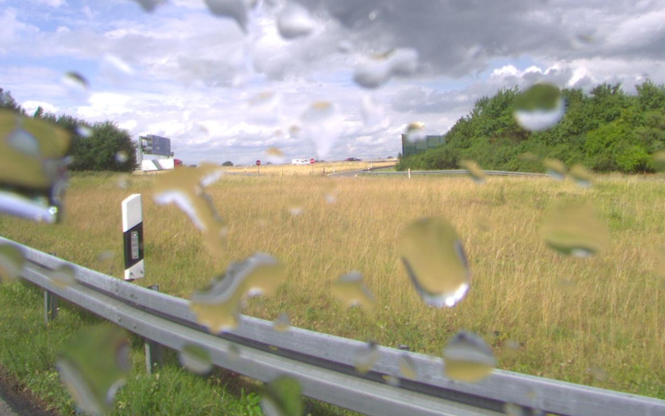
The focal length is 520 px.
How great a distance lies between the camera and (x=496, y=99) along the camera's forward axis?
7289 cm

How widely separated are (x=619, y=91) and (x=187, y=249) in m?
58.8

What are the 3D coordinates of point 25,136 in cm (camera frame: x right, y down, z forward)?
(-3708, -833, 6261)

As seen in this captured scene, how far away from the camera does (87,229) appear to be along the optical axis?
12.2 meters

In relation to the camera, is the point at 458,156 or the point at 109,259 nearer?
the point at 109,259

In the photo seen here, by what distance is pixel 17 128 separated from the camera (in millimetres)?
65137

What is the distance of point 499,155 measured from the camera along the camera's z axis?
59943 mm

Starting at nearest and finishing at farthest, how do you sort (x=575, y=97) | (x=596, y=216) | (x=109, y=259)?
(x=109, y=259) → (x=596, y=216) → (x=575, y=97)

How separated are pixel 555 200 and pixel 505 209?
4114 mm

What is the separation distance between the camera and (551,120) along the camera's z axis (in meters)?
59.2

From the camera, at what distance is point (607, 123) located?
184 feet

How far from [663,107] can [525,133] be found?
1561 centimetres

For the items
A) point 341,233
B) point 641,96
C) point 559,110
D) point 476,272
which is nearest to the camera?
point 476,272

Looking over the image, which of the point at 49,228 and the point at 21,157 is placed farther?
the point at 21,157

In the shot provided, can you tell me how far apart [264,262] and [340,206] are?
1078 cm

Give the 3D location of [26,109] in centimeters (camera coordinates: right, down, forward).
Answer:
(-4560, -1406, 7686)

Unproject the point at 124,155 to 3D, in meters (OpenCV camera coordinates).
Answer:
(-28.03, -6.87, 70.07)

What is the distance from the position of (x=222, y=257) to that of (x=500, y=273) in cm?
449

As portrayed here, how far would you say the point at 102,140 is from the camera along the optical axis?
69.7 metres

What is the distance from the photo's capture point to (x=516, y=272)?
8.85m

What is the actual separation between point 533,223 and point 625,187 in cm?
1522

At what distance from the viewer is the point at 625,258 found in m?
11.6
